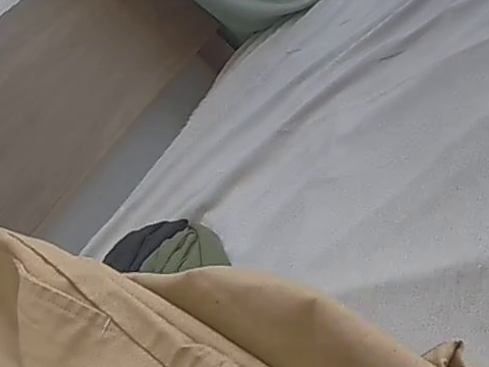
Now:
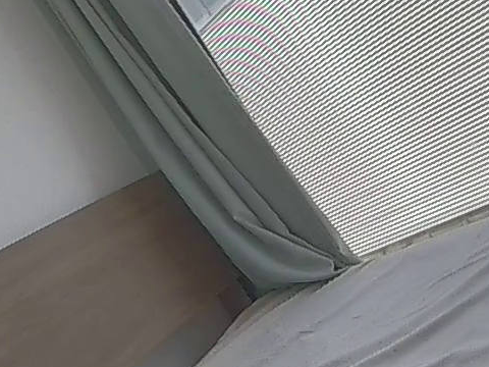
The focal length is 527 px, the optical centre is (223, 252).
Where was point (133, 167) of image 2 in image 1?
out of view
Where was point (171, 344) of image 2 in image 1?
[161, 106]
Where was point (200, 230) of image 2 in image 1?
out of view
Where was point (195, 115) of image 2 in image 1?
out of view
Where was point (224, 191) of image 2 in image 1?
out of view
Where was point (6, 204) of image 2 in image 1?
out of view
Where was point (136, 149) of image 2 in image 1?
out of view
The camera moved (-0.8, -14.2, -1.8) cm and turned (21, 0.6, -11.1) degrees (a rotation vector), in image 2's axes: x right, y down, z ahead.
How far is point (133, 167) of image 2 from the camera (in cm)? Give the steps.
In image 1: out of view, so can't triangulate
Estimated depth ≈ 152.1 cm
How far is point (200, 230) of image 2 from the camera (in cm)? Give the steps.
In image 1: out of view, so can't triangulate
Estimated depth ≈ 153.3 cm
